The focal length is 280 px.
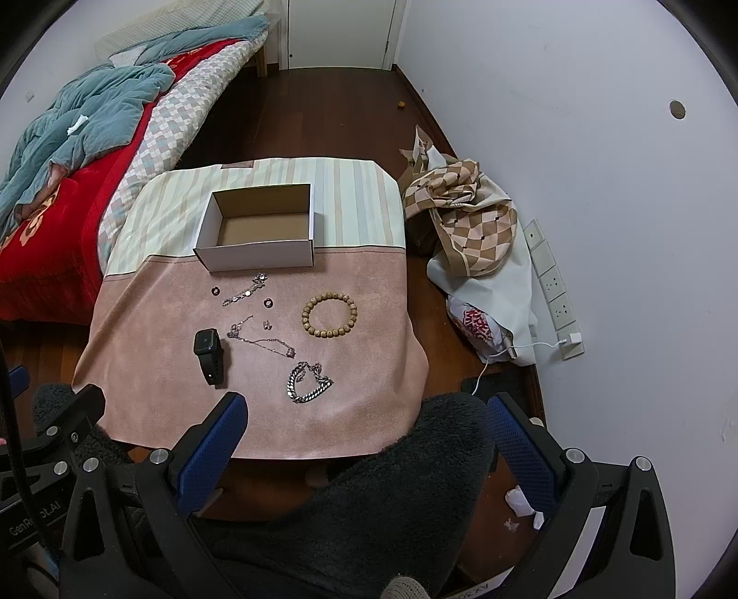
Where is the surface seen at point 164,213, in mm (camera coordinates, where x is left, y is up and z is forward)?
(410, 203, 444)

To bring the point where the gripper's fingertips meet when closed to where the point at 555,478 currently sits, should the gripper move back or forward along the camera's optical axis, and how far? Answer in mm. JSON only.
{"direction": "back", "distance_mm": 73}

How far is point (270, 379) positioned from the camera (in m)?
0.37

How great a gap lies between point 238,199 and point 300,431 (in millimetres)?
383

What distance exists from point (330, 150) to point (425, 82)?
858 millimetres

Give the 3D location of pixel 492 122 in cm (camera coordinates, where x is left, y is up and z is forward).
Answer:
(-49.1, 74.4, 84.6)

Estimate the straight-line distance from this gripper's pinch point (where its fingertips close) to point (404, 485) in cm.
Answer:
24.3

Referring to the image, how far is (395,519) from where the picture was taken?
0.885 feet

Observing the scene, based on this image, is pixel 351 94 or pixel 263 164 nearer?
pixel 263 164

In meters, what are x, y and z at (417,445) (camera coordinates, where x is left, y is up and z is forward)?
(-0.065, -0.171, 0.333)

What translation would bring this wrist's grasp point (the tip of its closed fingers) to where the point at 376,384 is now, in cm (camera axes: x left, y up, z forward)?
(-1.2, -6.1, 25.2)

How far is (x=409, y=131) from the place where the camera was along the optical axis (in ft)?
4.45

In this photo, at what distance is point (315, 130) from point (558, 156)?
1.18m

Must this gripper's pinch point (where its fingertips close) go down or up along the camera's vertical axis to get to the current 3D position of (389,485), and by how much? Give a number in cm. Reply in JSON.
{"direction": "down", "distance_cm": 17.2}

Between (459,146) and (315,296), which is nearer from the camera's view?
(315,296)

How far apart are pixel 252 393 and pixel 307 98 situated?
1.83 m

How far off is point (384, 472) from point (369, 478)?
20 mm

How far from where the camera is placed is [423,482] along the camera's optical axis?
29.6cm

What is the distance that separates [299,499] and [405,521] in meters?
0.53

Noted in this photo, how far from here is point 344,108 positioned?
138.9 cm

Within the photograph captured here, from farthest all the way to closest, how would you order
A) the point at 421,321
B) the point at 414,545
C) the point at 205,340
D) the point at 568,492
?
the point at 421,321, the point at 205,340, the point at 414,545, the point at 568,492

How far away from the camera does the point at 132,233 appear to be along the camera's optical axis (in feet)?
1.37

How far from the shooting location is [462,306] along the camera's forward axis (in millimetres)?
821

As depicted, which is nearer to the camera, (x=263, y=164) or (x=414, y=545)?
(x=414, y=545)

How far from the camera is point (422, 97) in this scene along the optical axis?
55.78 inches

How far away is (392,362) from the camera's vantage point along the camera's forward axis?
398 mm

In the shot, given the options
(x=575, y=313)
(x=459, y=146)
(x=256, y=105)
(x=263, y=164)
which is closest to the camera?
(x=263, y=164)
